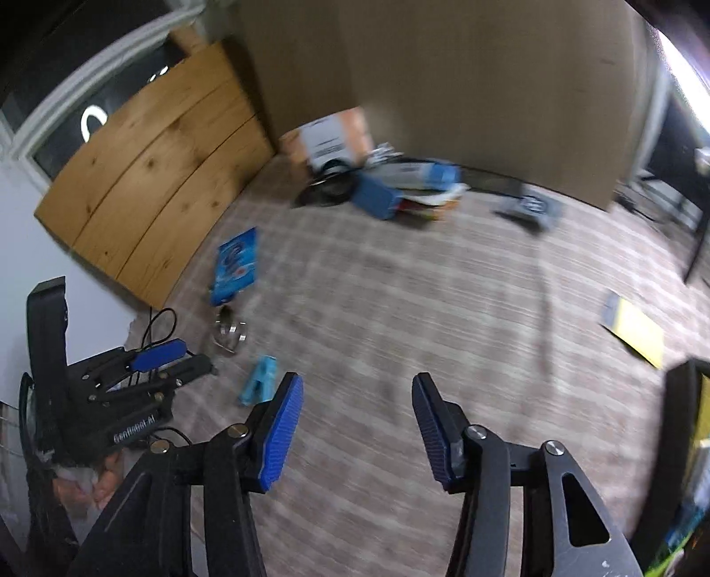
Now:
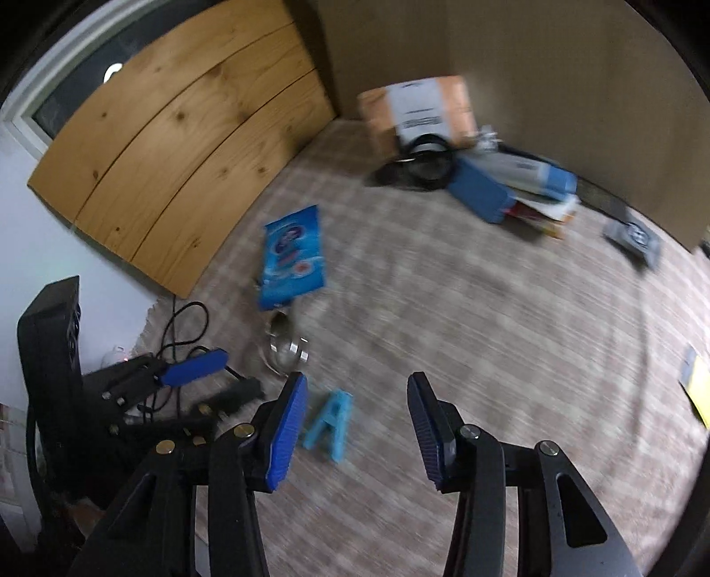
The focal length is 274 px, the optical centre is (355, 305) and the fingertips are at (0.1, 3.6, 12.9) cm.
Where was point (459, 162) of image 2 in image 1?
[358, 177]
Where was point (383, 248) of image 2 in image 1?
[301, 252]
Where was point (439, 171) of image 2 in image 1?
[345, 187]
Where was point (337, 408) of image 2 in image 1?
[264, 369]
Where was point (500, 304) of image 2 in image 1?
[389, 278]
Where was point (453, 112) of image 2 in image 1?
[353, 137]
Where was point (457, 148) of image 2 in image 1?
[357, 167]
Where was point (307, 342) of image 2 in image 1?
[245, 326]
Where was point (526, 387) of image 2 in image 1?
[416, 339]
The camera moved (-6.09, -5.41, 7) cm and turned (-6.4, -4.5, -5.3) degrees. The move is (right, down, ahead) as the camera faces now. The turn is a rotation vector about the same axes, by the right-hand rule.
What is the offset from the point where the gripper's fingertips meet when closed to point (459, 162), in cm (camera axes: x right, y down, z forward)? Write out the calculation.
Match in image 1: (358, 177)
Lens distortion: too large to triangulate
Depth by eye: about 23.0 cm
Right of the camera: about 10.3 cm
Down from the camera: about -14.2 cm
Offset = (right, down, depth) - fingertips = (10.3, -14.2, 23.0) - (0.1, 3.6, 12.9) = (10.2, -17.8, 10.1) cm
If I closed now, would that point be between the fingertips? no
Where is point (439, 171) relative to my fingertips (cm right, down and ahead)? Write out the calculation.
Match in image 1: (345, 187)
Lens distortion: too large to triangulate
Depth by eye: about 24.0 cm
Right of the camera: about 8.4 cm
Down from the camera: about -13.3 cm
Offset = (right, down, depth) - fingertips = (8.4, -13.3, 24.0) - (0.1, 3.6, 12.9) = (8.3, -16.9, 11.1) cm
If I closed now, would that point be between the fingertips? no
